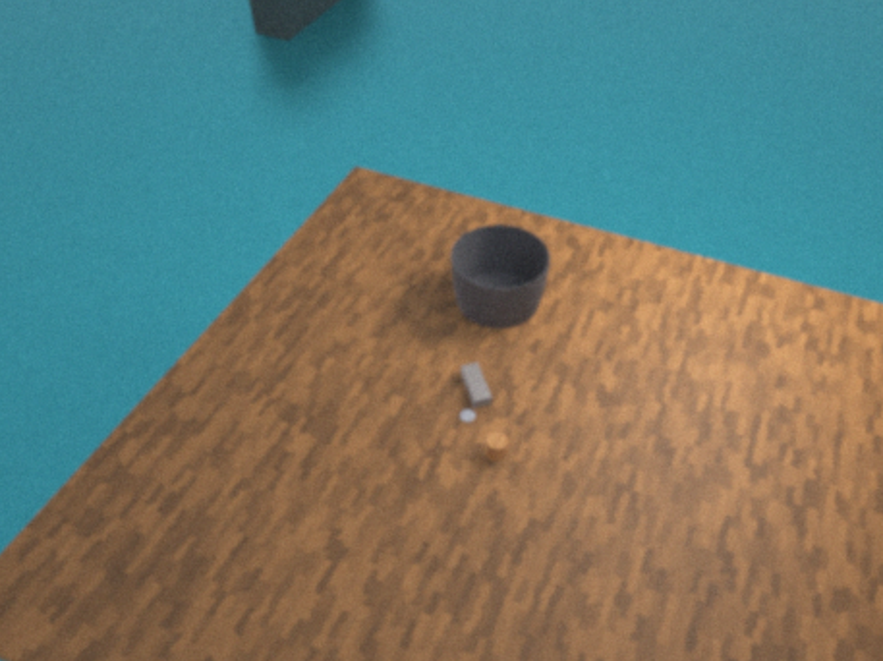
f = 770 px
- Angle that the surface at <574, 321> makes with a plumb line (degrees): 90
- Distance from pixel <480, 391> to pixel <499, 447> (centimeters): 11.1
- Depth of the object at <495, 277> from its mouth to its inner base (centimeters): 9.1
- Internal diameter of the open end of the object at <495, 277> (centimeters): 15.2
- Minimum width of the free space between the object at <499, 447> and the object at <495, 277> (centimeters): 21.9
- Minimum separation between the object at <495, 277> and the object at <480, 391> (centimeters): 8.7
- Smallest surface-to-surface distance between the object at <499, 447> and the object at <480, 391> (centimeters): 6.7
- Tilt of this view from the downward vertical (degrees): 45
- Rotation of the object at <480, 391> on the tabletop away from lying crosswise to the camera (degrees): 75
